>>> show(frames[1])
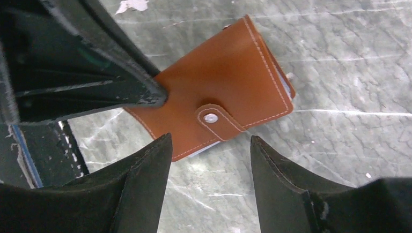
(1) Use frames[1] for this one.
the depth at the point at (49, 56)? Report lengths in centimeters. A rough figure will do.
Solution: roughly 11 cm
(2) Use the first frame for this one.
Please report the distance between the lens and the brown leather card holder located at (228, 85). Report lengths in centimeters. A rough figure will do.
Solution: roughly 15 cm
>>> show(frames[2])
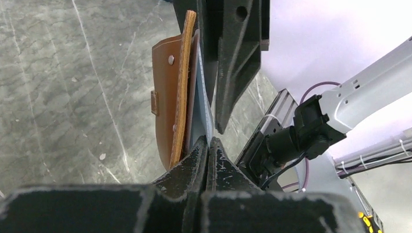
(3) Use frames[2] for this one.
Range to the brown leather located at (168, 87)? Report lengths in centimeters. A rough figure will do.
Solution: roughly 14 cm
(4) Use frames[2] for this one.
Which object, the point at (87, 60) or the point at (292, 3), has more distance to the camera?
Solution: the point at (292, 3)
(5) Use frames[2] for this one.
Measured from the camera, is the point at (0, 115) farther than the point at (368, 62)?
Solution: no
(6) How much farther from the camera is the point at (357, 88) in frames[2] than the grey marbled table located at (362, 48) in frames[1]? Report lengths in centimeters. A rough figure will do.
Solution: 20 cm
